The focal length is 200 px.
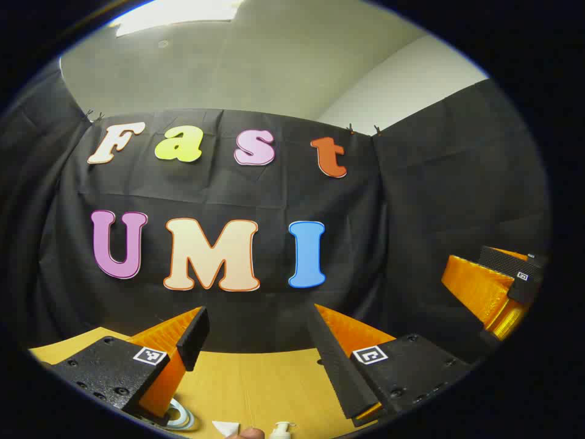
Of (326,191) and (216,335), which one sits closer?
(216,335)

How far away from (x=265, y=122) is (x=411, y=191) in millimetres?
904

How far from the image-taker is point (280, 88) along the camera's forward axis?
2.12 metres

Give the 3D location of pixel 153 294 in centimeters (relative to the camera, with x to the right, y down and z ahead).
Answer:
(-52.1, 33.6, 55.8)

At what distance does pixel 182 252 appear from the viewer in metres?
0.62

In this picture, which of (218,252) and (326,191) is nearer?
(218,252)

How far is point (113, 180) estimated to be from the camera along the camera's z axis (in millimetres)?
577

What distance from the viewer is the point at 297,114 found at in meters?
2.64

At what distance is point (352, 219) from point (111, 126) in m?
1.46

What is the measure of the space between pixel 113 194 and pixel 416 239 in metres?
1.41

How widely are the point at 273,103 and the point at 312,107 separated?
0.59 m

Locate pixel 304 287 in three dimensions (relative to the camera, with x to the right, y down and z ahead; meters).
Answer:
(0.056, 0.313, 0.754)

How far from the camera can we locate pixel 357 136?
3.796ft

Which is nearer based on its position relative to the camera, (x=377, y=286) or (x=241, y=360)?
(x=241, y=360)

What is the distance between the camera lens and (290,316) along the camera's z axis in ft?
2.35

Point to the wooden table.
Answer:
[261,384]

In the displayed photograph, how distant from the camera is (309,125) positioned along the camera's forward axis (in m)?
1.05

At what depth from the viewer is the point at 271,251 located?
76.6 centimetres
